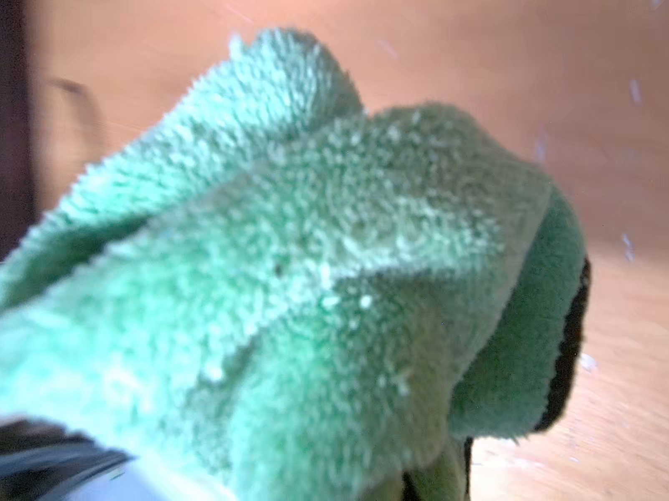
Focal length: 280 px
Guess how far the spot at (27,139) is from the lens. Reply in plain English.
From the lens, the spot at (27,139) is about 53.3 centimeters away.
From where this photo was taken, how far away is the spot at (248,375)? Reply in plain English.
Measured from the camera, the spot at (248,375) is 5.2 centimeters away.
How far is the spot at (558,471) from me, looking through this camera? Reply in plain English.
Measured from the camera, the spot at (558,471) is 17.1 centimeters away.
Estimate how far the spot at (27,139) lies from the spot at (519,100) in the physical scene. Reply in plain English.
The direct distance between the spot at (519,100) and the spot at (27,139) works out to 78.9 centimeters.
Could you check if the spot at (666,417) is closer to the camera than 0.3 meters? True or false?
True.
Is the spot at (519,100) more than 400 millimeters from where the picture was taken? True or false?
False.
